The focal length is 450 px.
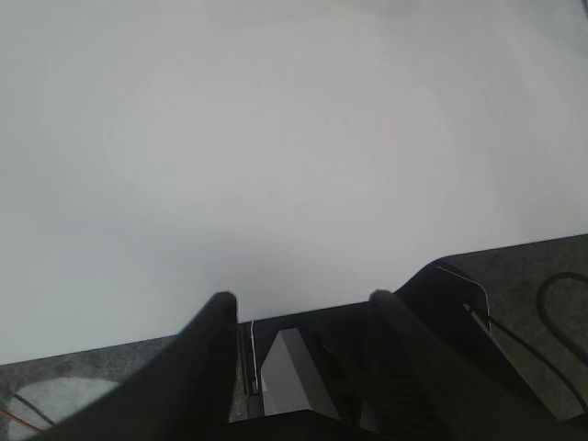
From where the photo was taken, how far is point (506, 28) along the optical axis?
370mm

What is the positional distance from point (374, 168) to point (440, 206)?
61 millimetres

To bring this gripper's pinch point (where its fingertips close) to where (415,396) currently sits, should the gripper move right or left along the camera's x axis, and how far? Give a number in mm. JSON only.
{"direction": "right", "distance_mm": 19}

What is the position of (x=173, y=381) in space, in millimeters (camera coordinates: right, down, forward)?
(-20, 30, 77)

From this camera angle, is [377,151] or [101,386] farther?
[101,386]

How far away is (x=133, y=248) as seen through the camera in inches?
12.67

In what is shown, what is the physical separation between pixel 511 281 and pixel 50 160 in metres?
1.478

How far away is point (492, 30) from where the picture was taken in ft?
1.208

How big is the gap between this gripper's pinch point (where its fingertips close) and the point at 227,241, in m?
0.217

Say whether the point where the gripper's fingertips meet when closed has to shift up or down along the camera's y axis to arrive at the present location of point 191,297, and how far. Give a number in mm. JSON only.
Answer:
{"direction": "down", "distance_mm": 34}

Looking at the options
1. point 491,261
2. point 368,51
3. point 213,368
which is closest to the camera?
point 213,368

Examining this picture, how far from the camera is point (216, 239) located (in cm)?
33.0

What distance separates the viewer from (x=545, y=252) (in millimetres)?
1497

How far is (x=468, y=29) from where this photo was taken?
14.37 inches

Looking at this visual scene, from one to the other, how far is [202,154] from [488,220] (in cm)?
22.9

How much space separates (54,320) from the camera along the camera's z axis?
31.3 cm

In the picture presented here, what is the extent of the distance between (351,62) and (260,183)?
0.118m

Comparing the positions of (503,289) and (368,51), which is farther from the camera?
(503,289)

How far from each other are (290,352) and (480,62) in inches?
28.96

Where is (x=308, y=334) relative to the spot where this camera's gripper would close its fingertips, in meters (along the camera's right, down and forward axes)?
(0.029, 0.253, 0.874)

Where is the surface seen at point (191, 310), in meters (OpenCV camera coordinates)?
(-0.074, 0.075, 0.326)

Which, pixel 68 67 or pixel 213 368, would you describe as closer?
pixel 213 368

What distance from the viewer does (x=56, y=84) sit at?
0.318 meters

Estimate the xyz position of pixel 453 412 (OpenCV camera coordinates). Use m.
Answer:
(0.024, 0.031, 0.068)

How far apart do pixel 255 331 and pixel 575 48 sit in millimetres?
882

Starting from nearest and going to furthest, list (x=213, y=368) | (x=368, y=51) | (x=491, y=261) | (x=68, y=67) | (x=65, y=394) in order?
(x=213, y=368)
(x=68, y=67)
(x=368, y=51)
(x=65, y=394)
(x=491, y=261)

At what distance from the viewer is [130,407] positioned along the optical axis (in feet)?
0.227
